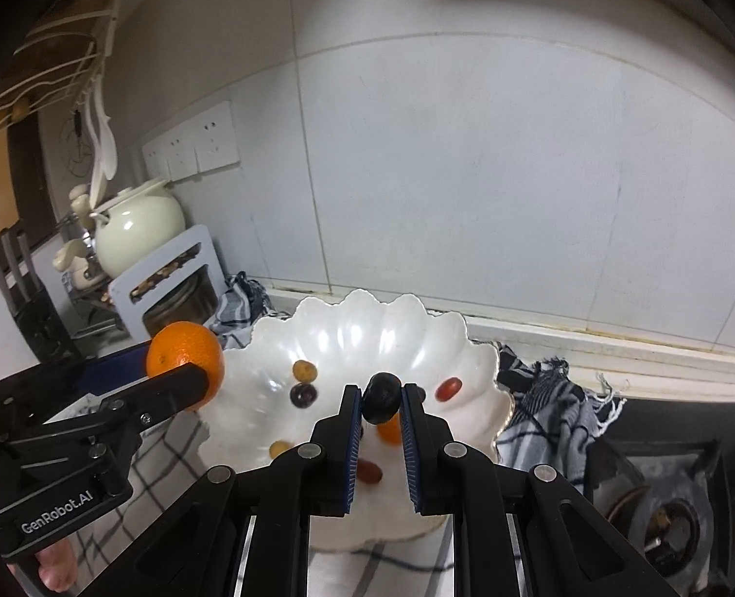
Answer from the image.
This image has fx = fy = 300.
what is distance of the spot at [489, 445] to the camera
19.3 centimeters
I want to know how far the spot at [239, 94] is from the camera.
28.5 centimeters
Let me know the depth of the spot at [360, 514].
19.3 centimeters
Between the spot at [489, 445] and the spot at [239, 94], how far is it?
45.4 centimeters
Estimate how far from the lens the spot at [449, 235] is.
30.3 centimeters
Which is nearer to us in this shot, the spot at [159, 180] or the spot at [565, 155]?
the spot at [565, 155]
